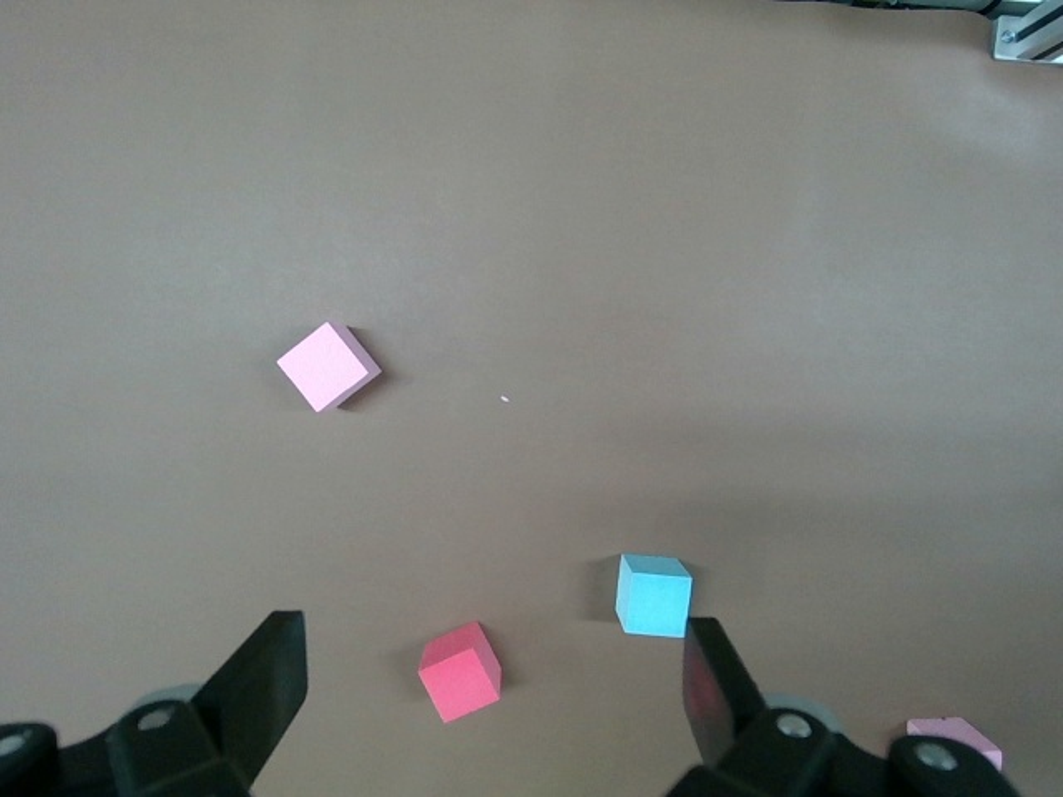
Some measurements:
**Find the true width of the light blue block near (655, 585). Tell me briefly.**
Around 71 mm, I'd say.

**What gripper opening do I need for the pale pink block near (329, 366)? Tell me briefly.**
I'd say 68 mm.

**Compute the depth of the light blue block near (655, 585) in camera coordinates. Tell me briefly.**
It's about 615 mm away.

